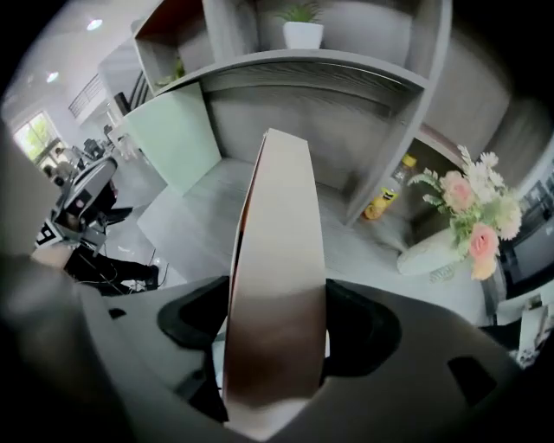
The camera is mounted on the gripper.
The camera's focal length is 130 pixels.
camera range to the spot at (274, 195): 9.5 cm.
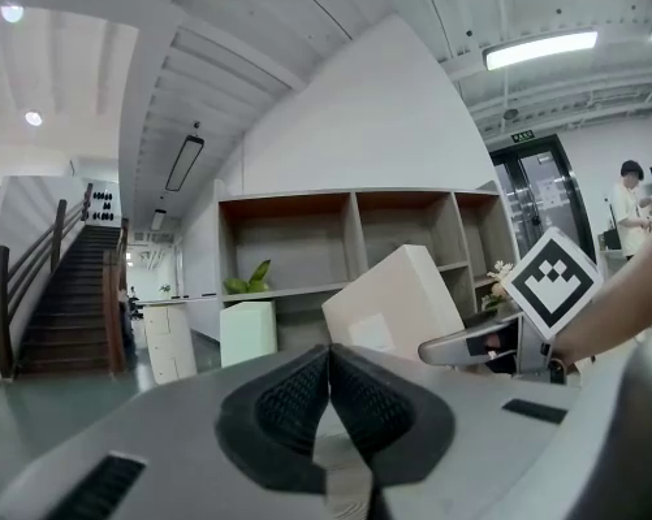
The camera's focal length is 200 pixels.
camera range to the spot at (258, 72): 126.8 cm.
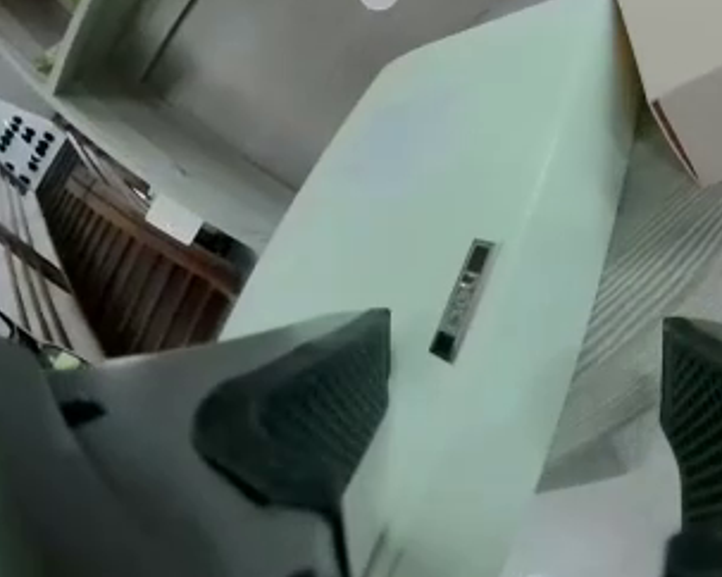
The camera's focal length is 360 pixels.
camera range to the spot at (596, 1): 9.7 cm.
